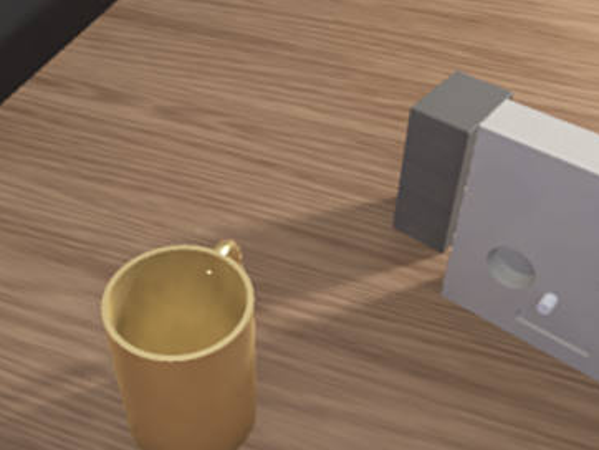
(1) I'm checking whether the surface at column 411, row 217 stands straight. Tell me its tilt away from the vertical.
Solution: 0 degrees
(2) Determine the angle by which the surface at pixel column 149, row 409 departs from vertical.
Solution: 0 degrees
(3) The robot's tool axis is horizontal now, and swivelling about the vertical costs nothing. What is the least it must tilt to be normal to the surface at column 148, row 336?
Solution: 0 degrees
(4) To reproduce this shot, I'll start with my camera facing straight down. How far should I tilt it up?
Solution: 47 degrees
